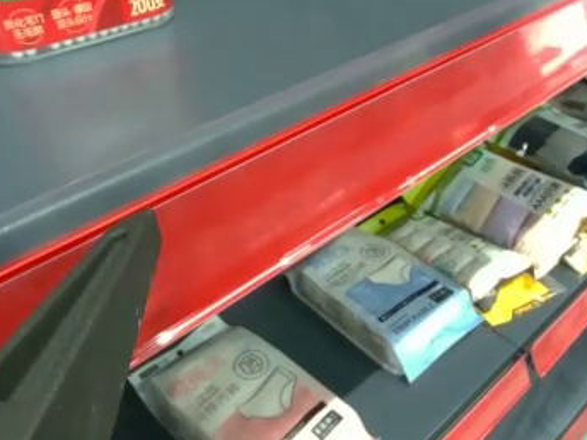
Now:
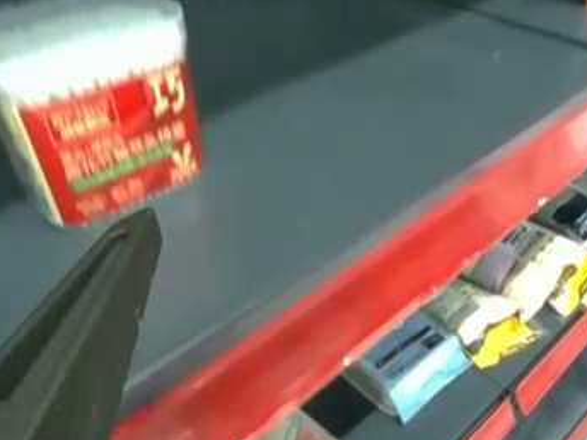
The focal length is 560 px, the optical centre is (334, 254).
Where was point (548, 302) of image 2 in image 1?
[564, 259]
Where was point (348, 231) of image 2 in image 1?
[351, 59]
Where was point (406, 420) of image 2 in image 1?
[413, 379]
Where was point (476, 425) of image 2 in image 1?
[489, 385]
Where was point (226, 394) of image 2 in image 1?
[188, 235]
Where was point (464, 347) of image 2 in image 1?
[475, 302]
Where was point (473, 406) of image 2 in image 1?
[486, 364]
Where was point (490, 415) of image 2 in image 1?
[503, 375]
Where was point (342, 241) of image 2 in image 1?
[342, 67]
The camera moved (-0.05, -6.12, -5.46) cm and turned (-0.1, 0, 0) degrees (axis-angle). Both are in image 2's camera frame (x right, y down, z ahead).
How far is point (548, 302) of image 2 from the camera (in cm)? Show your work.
Match in image 1: (564, 259)
Lens distortion: small
With the camera's turn undone = (564, 259) rotated by (0.1, 0, 0) degrees = (564, 258)
Shift in y = 258 - 302 = -44 px
Pixels from centre = 258 - 254 = 4 px
Depth = (focal length * move down - pixels from centre * move ahead) / shift = (560 * (-6.12) - 4 * (-5.46)) / (-44) = (-3427.2 - (-21.84)) / (-44) = -3405.36 / (-44) = 77.4 cm
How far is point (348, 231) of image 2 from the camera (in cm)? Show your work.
Match in image 1: (351, 59)
Lens distortion: small
With the camera's turn undone = (351, 59) rotated by (0.1, 0, 0) degrees = (351, 58)
Shift in y = 58 - 231 = -173 px
Pixels from centre = 58 - 254 = -196 px
Depth = (focal length * move down - pixels from centre * move ahead) / shift = (560 * (-6.12) - (-196) * (-5.46)) / (-173) = (-3427.2 - 1070.16) / (-173) = -4497.36 / (-173) = 26.0 cm
